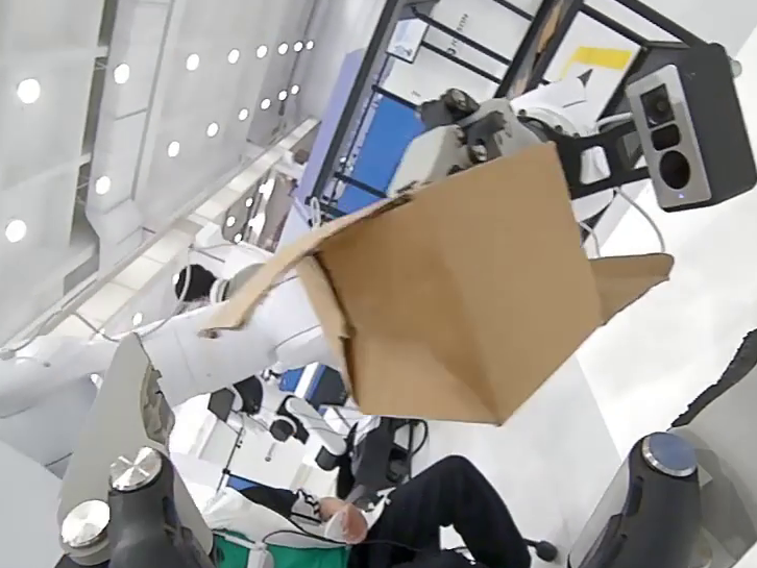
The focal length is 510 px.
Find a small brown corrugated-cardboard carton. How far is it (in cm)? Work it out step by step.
Pixel: (453, 293)
Opposite edges: (365, 209), (528, 395)
Apparent size = sqrt((528 - 365)^2 + (395 - 209)^2) = 247 px
Physical size: about 8.1 cm
Distance from the camera = focal length * physical size / apparent size = 510 * 8.1 / 247 = 16.7 cm
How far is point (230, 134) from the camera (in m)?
5.953
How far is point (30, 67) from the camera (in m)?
3.405
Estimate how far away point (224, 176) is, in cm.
601.3
